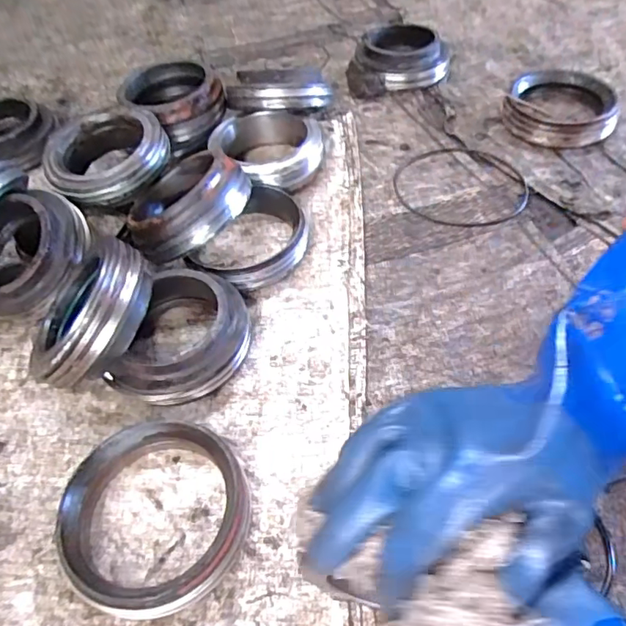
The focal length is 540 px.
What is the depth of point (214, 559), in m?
0.433
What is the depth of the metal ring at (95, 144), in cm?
69.0
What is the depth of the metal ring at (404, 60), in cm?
90.6
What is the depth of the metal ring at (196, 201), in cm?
66.2
